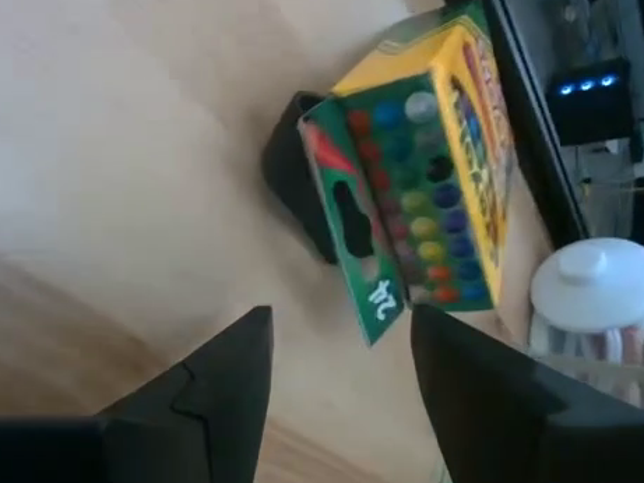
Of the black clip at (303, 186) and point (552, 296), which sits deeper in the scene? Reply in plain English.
Point (552, 296) sits farther back.
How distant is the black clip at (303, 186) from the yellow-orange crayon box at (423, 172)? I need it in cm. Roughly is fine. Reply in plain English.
It comes to 3 cm.
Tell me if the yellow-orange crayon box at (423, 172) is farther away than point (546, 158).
no
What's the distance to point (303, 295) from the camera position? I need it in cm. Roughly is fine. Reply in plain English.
It's about 14 cm away.
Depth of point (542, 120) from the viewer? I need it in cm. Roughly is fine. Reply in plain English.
About 26 cm.
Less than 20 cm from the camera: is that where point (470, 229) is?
yes
